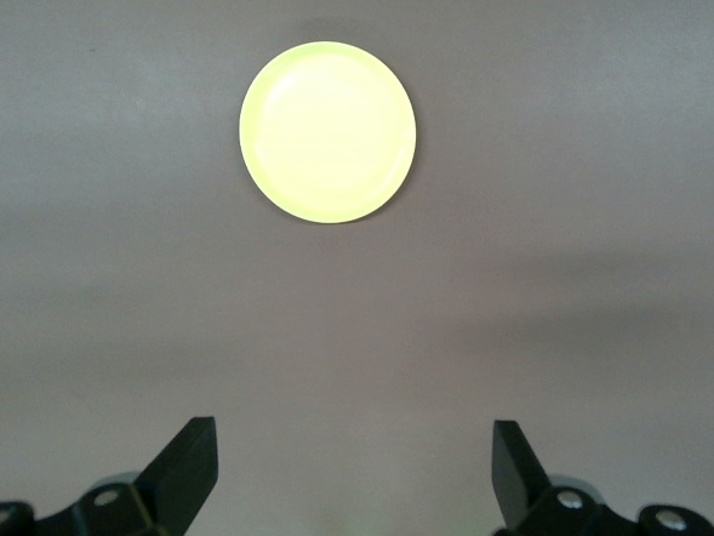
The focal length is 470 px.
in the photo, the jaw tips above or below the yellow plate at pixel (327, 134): below
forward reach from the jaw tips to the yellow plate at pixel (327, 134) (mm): 360
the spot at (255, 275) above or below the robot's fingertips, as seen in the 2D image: above
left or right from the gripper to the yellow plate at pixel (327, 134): left
